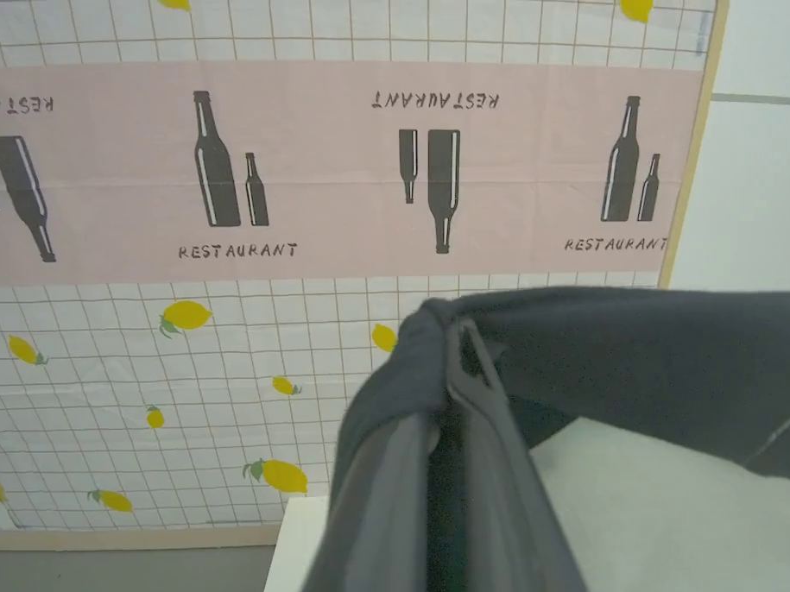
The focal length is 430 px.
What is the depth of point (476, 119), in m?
0.601
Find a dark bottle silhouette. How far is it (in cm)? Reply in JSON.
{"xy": [623, 154], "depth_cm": 63.7}
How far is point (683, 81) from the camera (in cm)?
60.5
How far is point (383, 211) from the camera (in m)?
0.641
